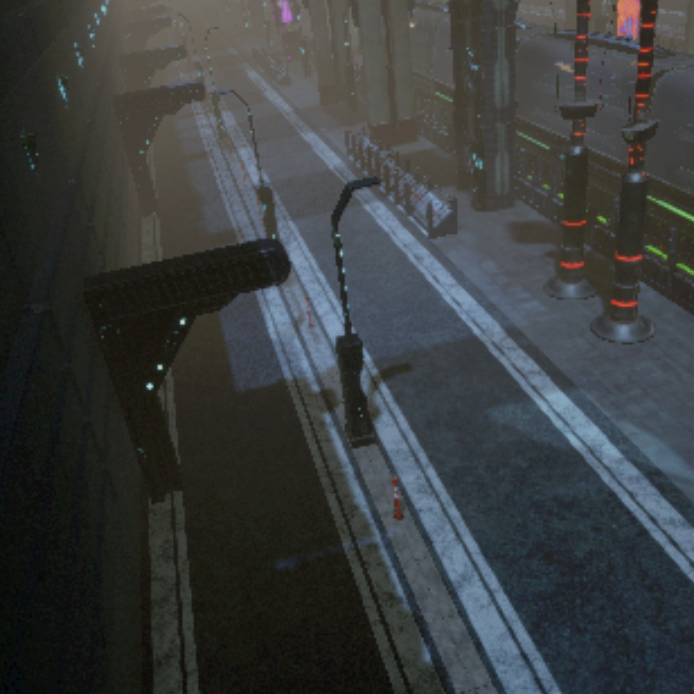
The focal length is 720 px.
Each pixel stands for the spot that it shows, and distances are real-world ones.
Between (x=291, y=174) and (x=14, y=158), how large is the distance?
22.6 m

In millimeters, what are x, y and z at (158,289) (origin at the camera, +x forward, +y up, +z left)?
(12408, 1009, 3342)

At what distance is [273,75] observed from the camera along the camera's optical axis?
5119 centimetres

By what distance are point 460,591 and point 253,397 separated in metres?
7.30

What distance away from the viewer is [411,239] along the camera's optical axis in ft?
80.2

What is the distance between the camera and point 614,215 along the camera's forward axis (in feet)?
73.2

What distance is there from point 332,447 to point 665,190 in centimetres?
1233

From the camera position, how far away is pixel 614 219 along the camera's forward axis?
73.4 ft

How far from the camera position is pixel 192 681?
36.5 feet

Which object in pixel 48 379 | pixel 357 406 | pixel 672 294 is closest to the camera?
pixel 48 379

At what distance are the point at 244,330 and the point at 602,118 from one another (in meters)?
15.4

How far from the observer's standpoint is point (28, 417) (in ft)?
24.4

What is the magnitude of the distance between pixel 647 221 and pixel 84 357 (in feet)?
53.8

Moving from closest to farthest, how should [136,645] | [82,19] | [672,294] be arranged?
[136,645] < [672,294] < [82,19]

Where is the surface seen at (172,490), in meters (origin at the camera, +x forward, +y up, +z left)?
(14.83, -2.97, 3.68)

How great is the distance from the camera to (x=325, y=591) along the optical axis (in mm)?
12355

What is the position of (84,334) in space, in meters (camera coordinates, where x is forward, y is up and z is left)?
(11.48, 0.20, 4.32)

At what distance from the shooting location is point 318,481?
1471 cm

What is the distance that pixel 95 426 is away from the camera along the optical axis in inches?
425

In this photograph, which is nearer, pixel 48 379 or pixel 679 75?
pixel 48 379

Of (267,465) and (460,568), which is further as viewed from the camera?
(267,465)

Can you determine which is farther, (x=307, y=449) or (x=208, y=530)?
(x=307, y=449)

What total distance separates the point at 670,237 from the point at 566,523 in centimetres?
1031
